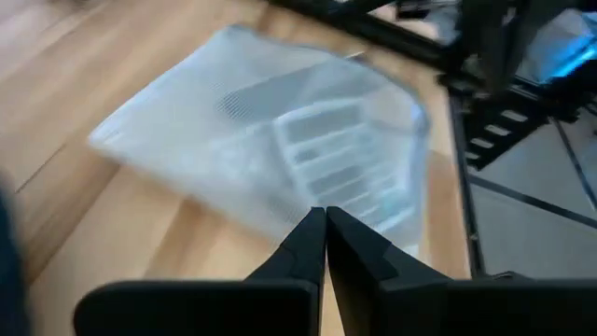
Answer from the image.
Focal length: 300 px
Report the depth value at point 96,284.
~23.2 cm
Could you estimate how far point 297,198 is from the camera?
~29.6 cm
How far is point 297,198 from point 141,77?
~24.4 cm
Between point 348,223 and point 547,155, which is at greater depth?
Point 547,155
Ranking point 147,49 and point 359,179 by distance from the camera, which comes out farther?
Point 147,49
